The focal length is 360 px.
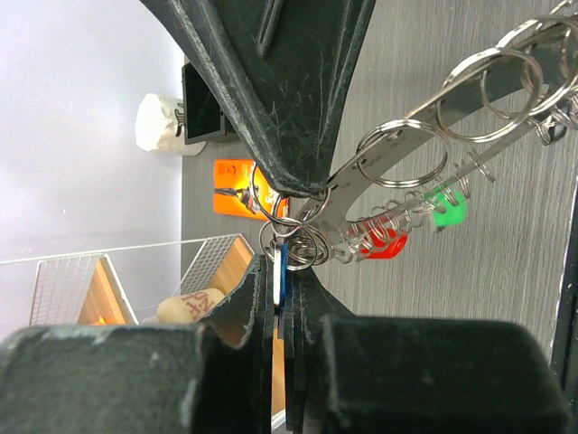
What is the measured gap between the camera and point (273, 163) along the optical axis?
0.088m

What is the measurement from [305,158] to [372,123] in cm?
41.1

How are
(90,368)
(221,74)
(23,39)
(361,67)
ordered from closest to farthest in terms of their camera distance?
1. (90,368)
2. (221,74)
3. (361,67)
4. (23,39)

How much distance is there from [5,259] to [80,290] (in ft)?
0.568

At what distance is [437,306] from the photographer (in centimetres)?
42.6

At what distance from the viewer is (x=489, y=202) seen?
381mm

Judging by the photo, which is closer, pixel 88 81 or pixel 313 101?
pixel 313 101

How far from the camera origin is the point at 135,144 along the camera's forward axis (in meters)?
0.741

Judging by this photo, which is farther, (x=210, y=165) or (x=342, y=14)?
(x=210, y=165)

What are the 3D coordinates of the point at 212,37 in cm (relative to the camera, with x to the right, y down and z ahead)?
(-1.9, -4.4, 8.6)

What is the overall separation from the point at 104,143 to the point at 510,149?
0.687 meters

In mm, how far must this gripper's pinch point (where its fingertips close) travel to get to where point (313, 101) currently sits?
77

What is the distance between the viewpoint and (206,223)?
2.443ft

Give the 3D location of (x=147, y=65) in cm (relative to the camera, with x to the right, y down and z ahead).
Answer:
(-29.8, -32.1, 73.7)

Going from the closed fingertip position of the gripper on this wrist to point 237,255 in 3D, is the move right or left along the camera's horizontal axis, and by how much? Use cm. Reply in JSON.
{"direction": "left", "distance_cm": 9.3}

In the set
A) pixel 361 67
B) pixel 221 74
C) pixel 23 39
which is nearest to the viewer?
pixel 221 74

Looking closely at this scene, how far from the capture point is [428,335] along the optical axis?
0.109ft

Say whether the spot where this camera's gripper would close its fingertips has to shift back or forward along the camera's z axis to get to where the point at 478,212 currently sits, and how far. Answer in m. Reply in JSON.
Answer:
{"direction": "forward", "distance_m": 0.240}

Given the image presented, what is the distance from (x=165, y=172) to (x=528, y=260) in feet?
2.286

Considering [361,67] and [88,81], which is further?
[88,81]

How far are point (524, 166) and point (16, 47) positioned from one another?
0.766m

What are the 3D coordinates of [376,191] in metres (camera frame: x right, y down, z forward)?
(0.115, -0.037, 0.473)

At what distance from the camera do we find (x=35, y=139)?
61.7 cm

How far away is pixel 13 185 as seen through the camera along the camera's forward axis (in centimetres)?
60.2

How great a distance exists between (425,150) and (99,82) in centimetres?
61.5

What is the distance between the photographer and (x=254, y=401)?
0.060 meters

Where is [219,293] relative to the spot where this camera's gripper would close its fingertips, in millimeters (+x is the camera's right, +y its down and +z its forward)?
(-132, 125, 536)
